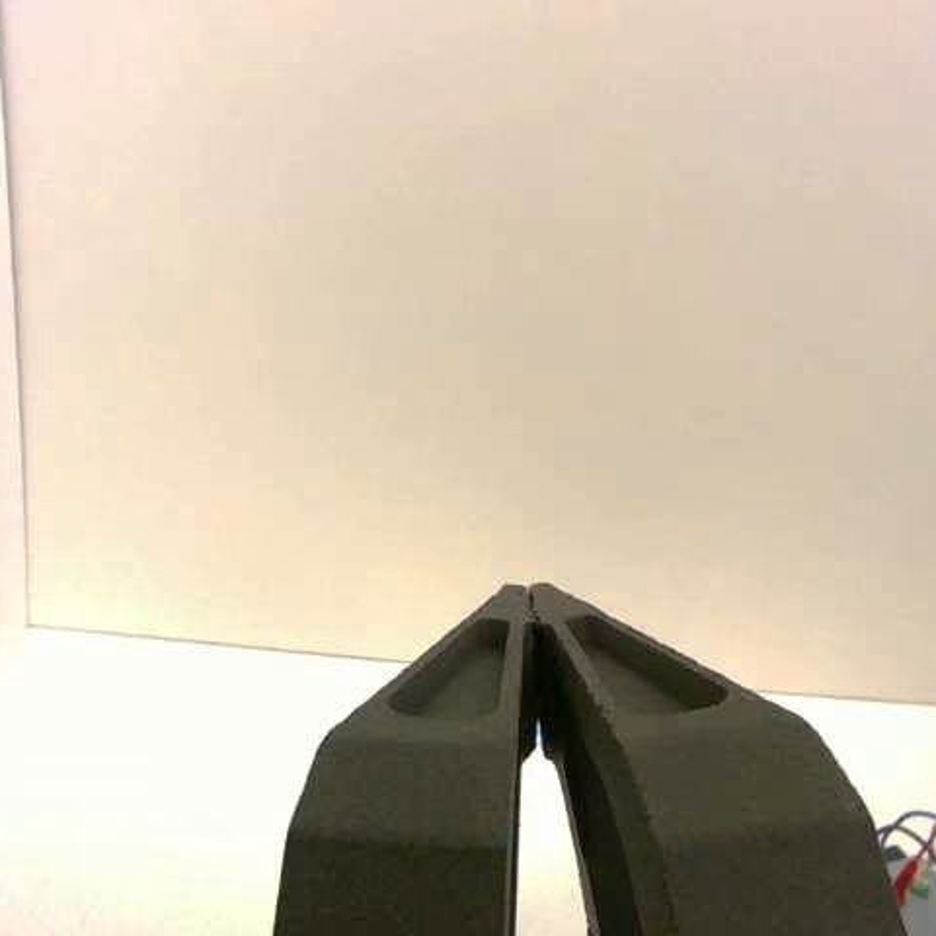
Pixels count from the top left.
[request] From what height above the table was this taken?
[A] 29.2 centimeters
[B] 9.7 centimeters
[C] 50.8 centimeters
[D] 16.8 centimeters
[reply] C
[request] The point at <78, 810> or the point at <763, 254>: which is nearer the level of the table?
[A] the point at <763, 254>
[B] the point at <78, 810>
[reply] B
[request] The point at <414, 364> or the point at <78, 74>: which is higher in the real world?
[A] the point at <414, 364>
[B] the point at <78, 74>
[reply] B
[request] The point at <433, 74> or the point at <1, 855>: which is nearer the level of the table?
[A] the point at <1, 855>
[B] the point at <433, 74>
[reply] A
